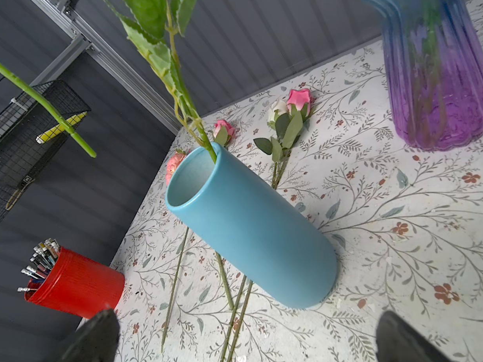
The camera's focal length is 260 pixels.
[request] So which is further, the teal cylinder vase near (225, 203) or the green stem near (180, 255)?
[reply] I'd go with the green stem.
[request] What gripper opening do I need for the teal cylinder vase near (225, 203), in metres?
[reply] 0.078 m, roughly.
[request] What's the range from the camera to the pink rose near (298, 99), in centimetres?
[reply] It's 52.0 cm away.
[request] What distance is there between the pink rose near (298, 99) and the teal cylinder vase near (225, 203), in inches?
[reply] Estimated: 14.2 in.
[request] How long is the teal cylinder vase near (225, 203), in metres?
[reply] It comes to about 0.217 m.
